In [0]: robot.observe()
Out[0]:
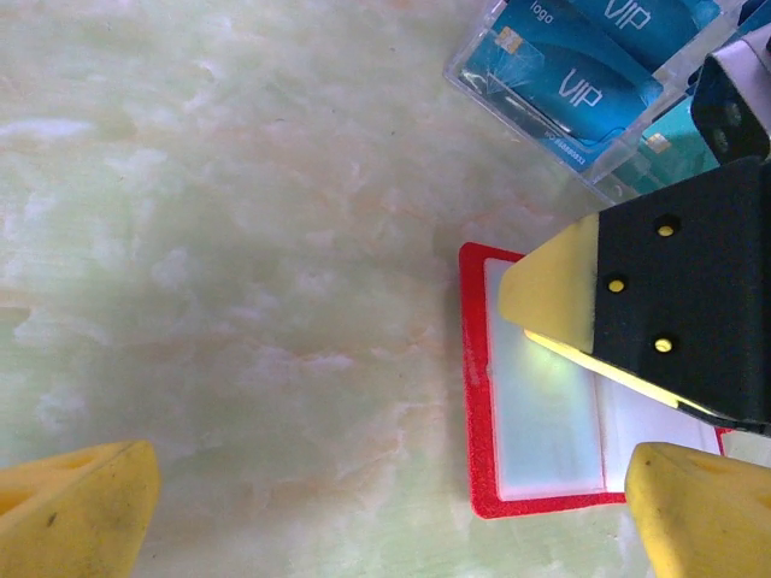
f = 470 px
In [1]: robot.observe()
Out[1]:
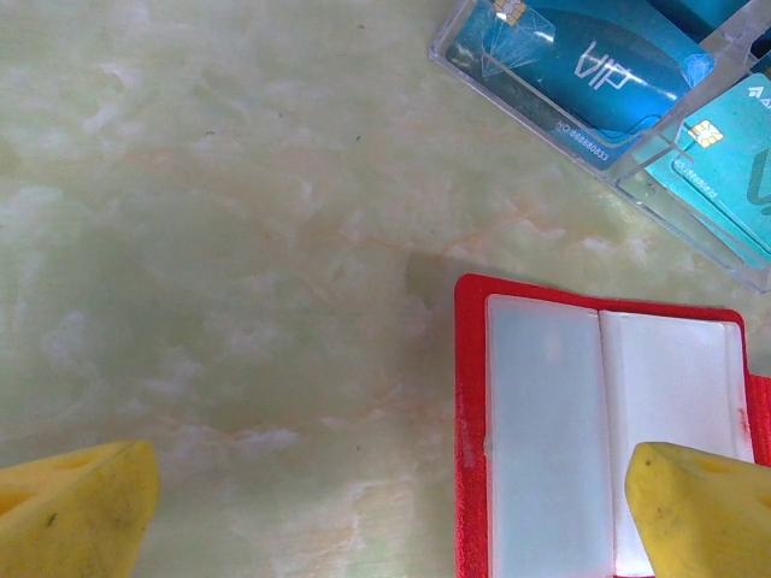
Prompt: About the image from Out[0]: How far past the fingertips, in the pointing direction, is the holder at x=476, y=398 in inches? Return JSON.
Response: {"value_in": 2.8}

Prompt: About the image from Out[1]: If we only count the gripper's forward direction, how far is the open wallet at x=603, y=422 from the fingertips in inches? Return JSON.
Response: {"value_in": 2.5}

